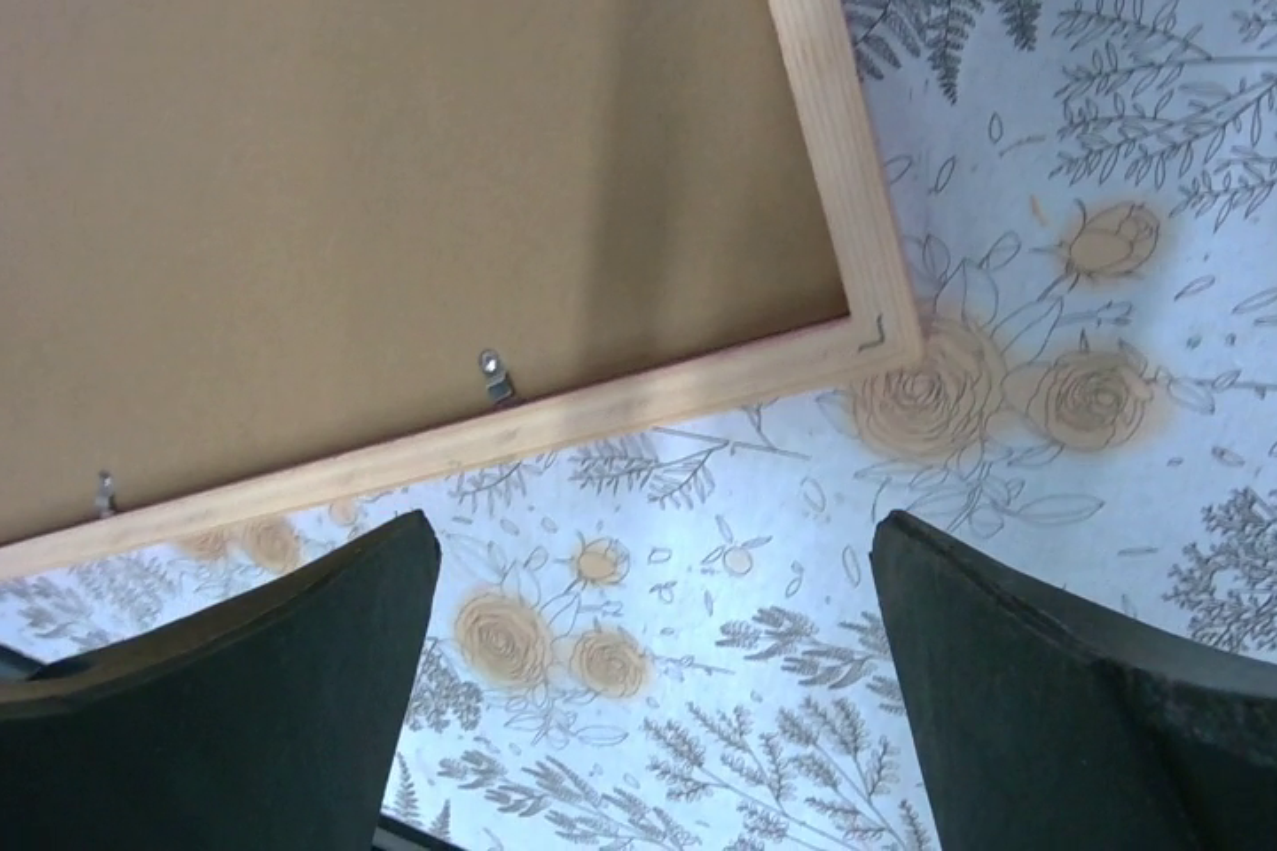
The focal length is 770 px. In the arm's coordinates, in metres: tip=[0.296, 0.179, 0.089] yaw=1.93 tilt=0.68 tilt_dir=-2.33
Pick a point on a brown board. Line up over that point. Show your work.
Brown board: at (259, 202)
Where the gripper would land: (752, 422)
Error right in the image ≈ -0.161 m
Error up in the image ≈ 0.065 m
Image right, in the arm's axes = (cos(yaw), sin(yaw)) = (cos(1.93), sin(1.93)) = (-0.352, 0.936)
Image up, in the arm's axes = (-sin(yaw), cos(yaw)) = (-0.936, -0.352)
Move = error right × image right + error up × image up = -0.161 × (-0.352, 0.936) + 0.065 × (-0.936, -0.352) = (-0.004, -0.174) m
Target = tip + move = (0.296, 0.179) + (-0.004, -0.174) = (0.292, 0.005) m
Distance to move = √((-0.004)² + (-0.174)²) = 0.174 m
Lined up to begin with (within 0.02 m)? 0.174 ≥ 0.02, so no
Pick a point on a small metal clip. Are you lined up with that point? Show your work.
Small metal clip: at (495, 373)
Where the gripper would land: (752, 422)
Error right in the image ≈ -0.078 m
Error up in the image ≈ 0.012 m
Image right, in the arm's axes = (cos(yaw), sin(yaw)) = (cos(1.93), sin(1.93)) = (-0.352, 0.936)
Image up, in the arm's axes = (-sin(yaw), cos(yaw)) = (-0.936, -0.352)
Move = error right × image right + error up × image up = -0.078 × (-0.352, 0.936) + 0.012 × (-0.936, -0.352) = (0.016, -0.077) m
Target = tip + move = (0.296, 0.179) + (0.016, -0.077) = (0.312, 0.102) m
Distance to move = √(0.016² + (-0.077)²) = 0.079 m
Lined up (within 0.02 m)? 0.079 ≥ 0.02, so no
